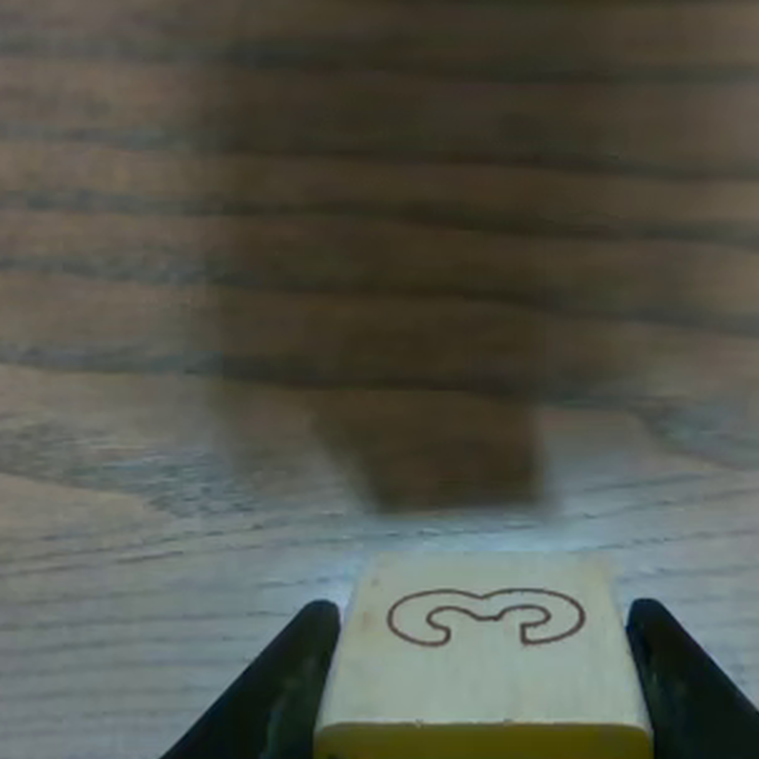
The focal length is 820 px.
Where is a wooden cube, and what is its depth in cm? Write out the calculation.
Position in the image: (482, 712)
Endpoints: (329, 682), (637, 682)
Size in pixels = 637 - 329 = 308 px
True size ≈ 2.9 cm
Depth = focal length * true size / size in pixels = 820 * 2.9 / 308 = 7.7 cm
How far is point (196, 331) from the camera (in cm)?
12.6
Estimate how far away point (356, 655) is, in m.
0.080
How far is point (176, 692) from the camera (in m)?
0.133
